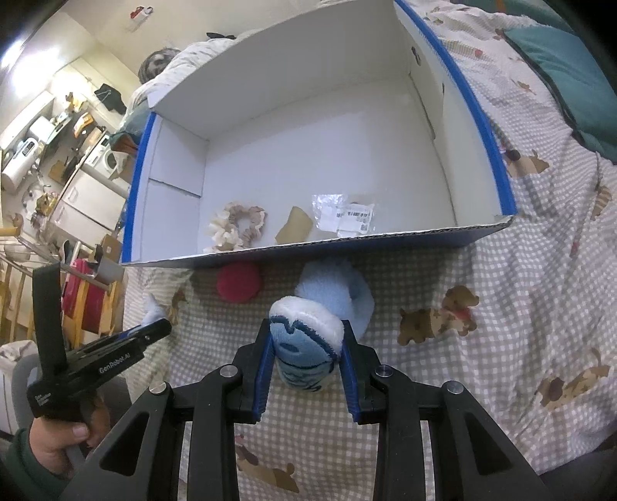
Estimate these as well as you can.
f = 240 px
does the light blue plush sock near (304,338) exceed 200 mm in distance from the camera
No
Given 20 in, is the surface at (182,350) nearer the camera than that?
Yes
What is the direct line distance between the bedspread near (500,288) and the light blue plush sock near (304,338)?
About 16.7 cm
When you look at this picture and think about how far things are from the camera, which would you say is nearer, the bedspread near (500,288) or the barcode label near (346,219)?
The bedspread
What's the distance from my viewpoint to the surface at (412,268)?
About 19.4 cm
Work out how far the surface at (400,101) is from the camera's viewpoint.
About 20.5 cm
